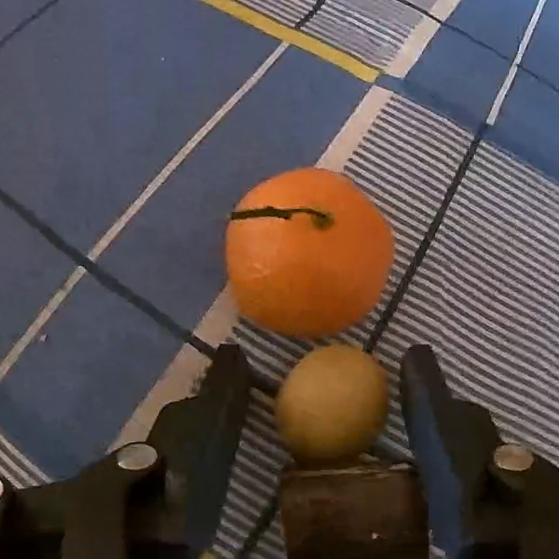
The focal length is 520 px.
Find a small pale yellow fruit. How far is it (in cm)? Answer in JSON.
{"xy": [332, 398], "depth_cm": 10.7}
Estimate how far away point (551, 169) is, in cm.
17.1
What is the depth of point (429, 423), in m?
0.091
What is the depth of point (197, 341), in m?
0.128
